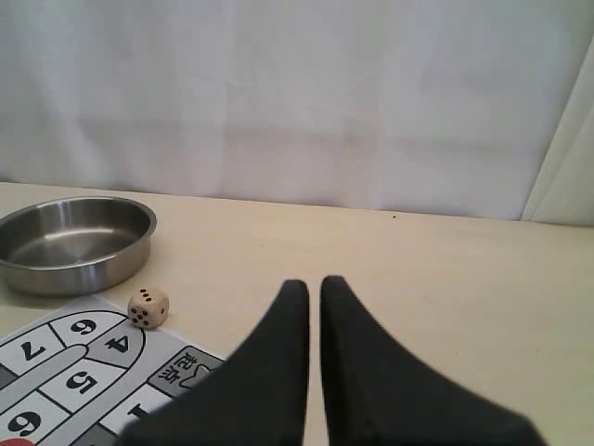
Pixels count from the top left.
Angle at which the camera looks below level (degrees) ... 26°
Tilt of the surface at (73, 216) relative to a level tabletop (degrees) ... 68°
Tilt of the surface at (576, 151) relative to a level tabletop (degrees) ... 88°
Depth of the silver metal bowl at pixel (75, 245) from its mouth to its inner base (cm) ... 4 cm
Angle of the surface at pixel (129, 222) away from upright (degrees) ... 20°
